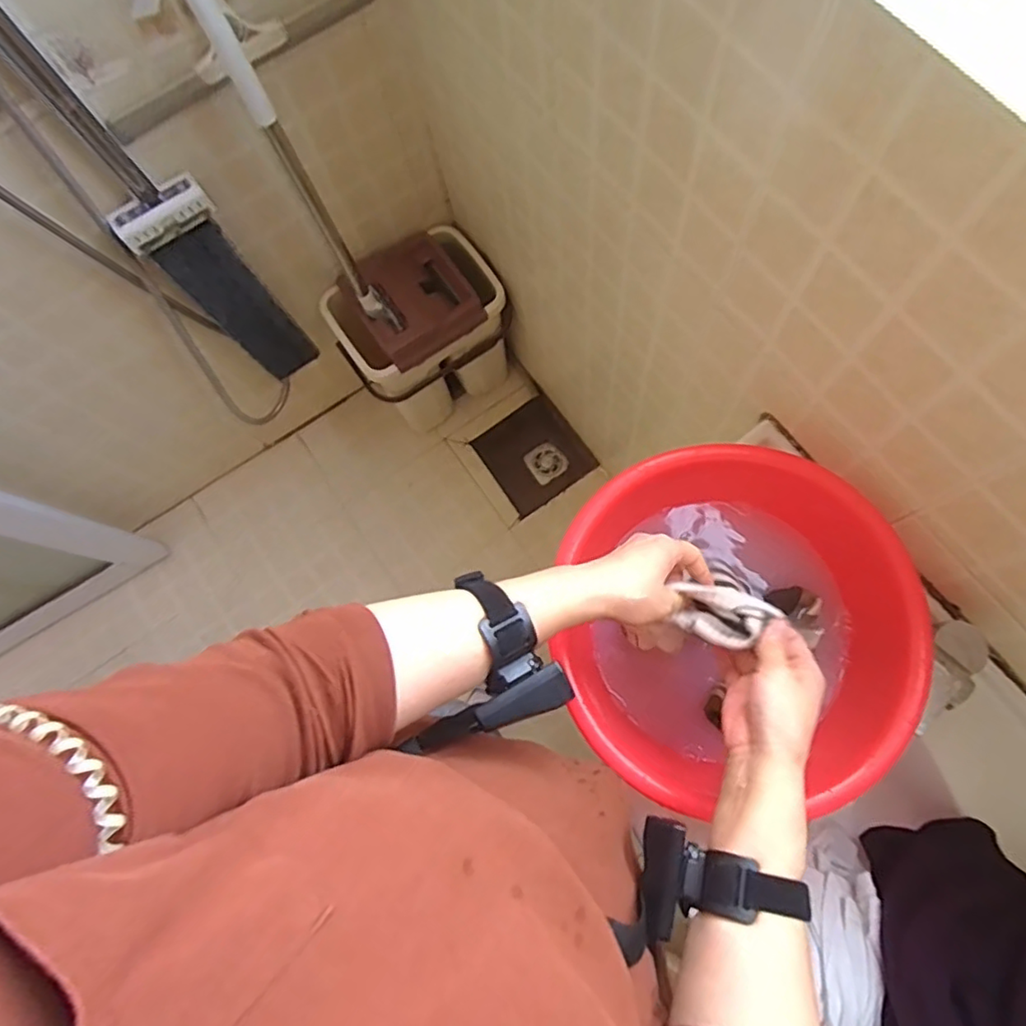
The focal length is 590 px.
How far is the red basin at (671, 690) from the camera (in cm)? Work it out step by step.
Edges: (547, 644), (932, 642)
Real size ≈ 39.0 cm
Size in pixels = √((932 - 547)² + (644 - 642)²) = 385 px
Distance = focal length × real size / size in pixels = 590 × 39.0 / 385 = 59.8 cm
